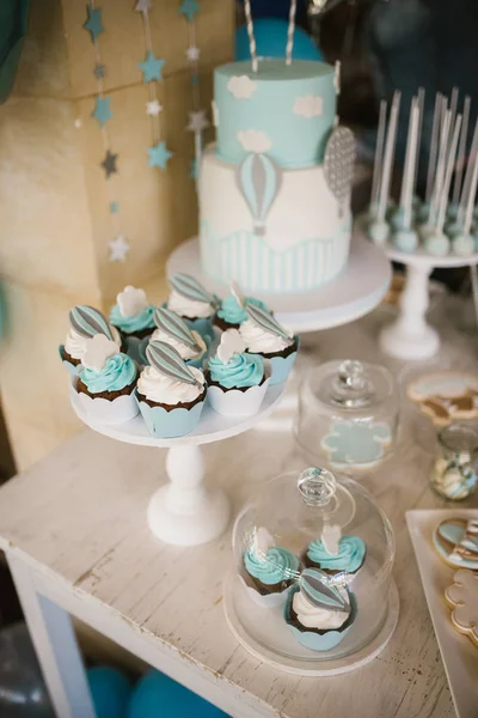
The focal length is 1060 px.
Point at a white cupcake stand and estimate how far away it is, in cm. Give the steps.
Pixel: (185, 470)
Opposite edges: (190, 545), (204, 408)
Apparent size = sqrt((204 - 190)**2 + (545 - 408)**2) = 138 px
Real size ~ 13.3 cm
Depth = focal length * real size / apparent size = 1060 * 13.3 / 138 = 102.2 cm
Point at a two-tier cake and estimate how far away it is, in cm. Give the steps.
Pixel: (276, 177)
Opposite edges: (274, 290), (279, 60)
Apparent size = sqrt((279 - 274)**2 + (290 - 60)**2) = 230 px
Real size ~ 23.9 cm
Depth = focal length * real size / apparent size = 1060 * 23.9 / 230 = 110.1 cm
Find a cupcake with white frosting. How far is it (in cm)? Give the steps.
Pixel: (170, 393)
Opposite edges: (163, 342), (176, 436)
Apparent size = sqrt((176 - 163)**2 + (436 - 342)**2) = 95 px
Real size ~ 8.0 cm
Depth = focal length * real size / apparent size = 1060 * 8.0 / 95 = 89.3 cm
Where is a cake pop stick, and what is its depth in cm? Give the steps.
Pixel: (378, 157)
Opposite edges: (373, 214), (384, 99)
Apparent size = sqrt((384 - 373)**2 + (214 - 99)**2) = 116 px
Real size ~ 15.4 cm
Depth = focal length * real size / apparent size = 1060 * 15.4 / 116 = 140.7 cm
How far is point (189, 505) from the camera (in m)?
1.03
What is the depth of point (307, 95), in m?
1.06
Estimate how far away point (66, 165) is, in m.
1.10
